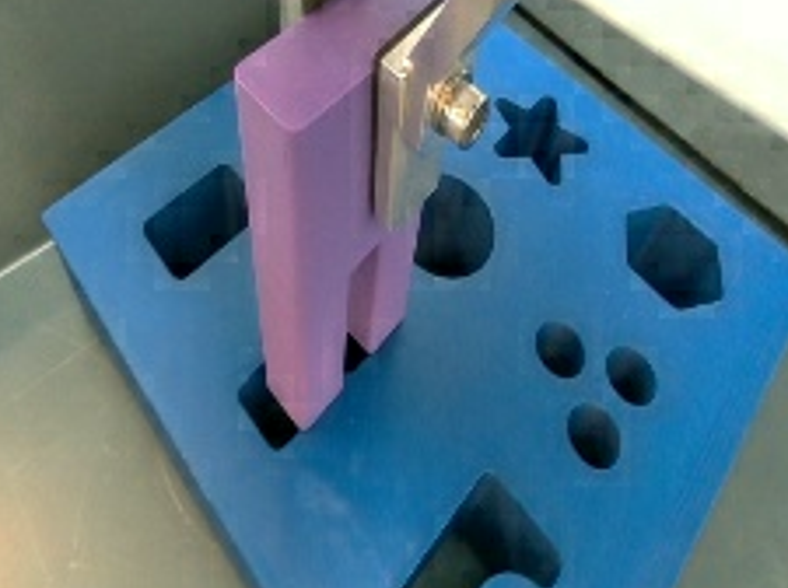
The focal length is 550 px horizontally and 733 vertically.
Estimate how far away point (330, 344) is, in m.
0.17
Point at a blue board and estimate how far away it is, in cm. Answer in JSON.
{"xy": [506, 502], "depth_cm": 18.1}
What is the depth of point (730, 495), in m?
0.23
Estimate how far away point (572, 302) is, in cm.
21.3
